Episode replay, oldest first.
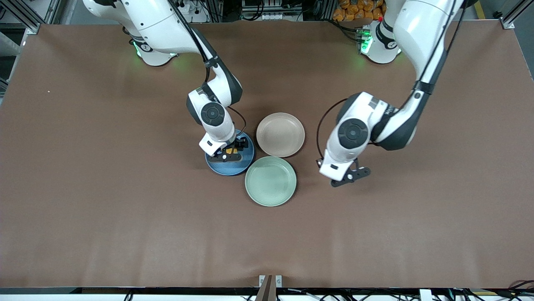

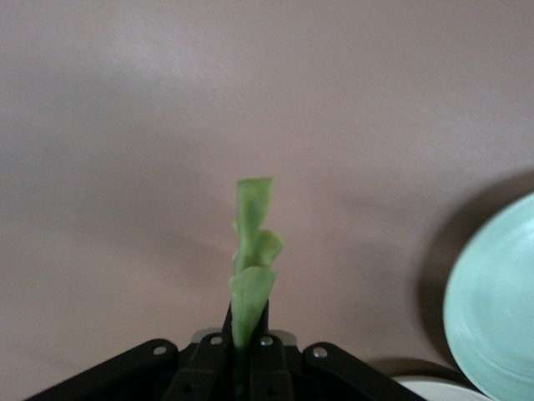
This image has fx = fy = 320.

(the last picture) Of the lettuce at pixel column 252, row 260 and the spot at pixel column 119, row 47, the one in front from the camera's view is the lettuce at pixel column 252, row 260.
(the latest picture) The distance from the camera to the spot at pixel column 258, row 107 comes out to 256 mm.
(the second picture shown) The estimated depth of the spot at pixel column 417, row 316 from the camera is 277 mm.
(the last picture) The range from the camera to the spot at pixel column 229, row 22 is 244 mm.
